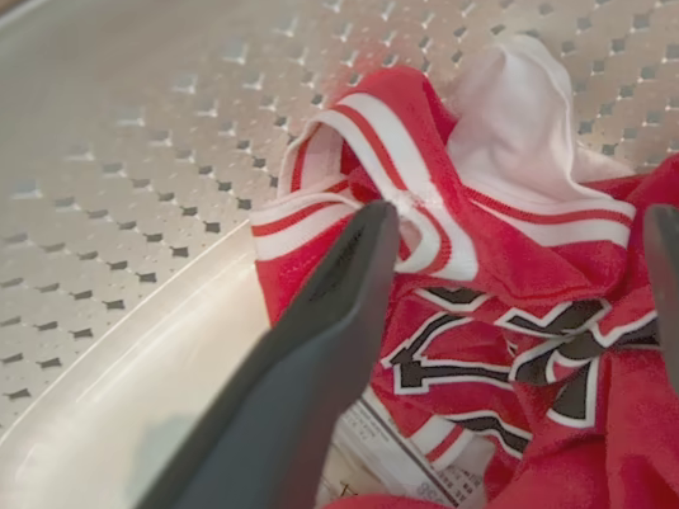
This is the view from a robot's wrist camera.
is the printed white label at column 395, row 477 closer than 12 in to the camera yes
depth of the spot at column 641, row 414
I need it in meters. about 0.159 m
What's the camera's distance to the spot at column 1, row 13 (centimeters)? about 9.8 cm
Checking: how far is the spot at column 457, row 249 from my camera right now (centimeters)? about 15.5 cm
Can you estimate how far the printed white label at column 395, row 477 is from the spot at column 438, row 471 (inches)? about 0.6 in
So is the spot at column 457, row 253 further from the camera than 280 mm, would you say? no
